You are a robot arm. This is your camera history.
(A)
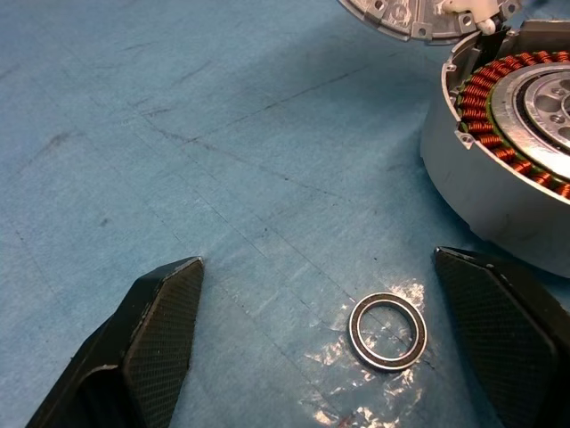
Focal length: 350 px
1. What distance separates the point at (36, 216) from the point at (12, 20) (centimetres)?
15.6 cm
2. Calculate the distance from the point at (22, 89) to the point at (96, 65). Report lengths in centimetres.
3.6 cm
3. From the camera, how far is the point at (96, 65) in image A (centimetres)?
17.5 cm
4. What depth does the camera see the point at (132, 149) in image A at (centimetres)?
14.1 cm
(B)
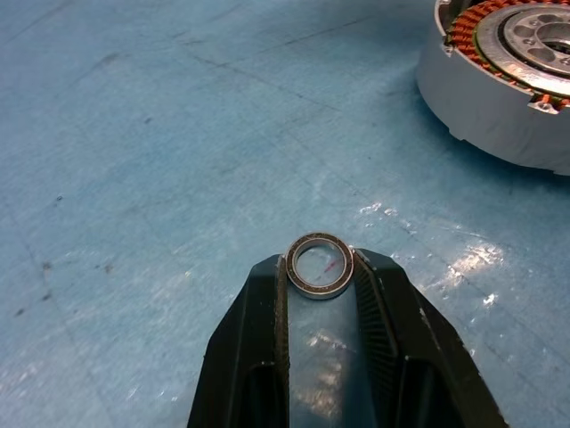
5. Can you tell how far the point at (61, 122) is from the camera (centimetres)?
14.7 cm
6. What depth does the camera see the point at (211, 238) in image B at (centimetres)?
11.6 cm
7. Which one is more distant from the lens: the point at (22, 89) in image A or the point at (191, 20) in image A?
The point at (191, 20) in image A
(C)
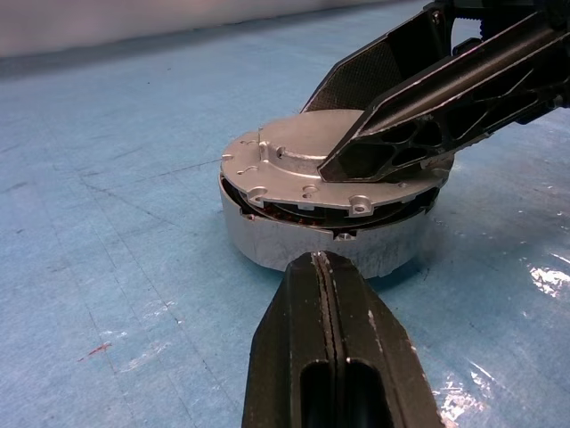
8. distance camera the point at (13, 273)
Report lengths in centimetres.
15.5 cm
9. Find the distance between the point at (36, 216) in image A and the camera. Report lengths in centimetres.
12.3 cm
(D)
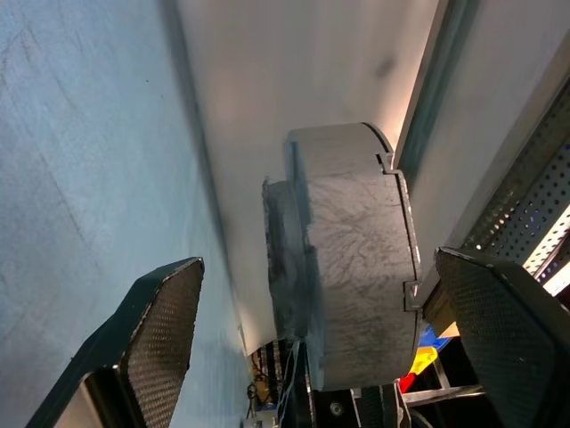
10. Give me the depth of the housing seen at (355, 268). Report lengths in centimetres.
9.0 cm
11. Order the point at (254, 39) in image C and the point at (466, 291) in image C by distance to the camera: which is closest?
The point at (466, 291) in image C
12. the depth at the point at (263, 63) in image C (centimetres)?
40.5 cm
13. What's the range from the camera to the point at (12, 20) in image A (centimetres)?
20.2 cm
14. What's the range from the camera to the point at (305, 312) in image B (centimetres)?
10.1 cm
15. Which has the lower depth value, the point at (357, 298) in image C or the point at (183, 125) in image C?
The point at (357, 298) in image C
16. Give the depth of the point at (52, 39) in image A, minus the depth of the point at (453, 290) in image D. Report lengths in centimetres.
9.7 cm
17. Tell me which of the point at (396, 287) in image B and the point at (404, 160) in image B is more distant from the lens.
The point at (404, 160) in image B
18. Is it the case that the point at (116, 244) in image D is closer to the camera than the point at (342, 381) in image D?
No
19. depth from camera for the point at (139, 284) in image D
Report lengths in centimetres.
8.1 cm
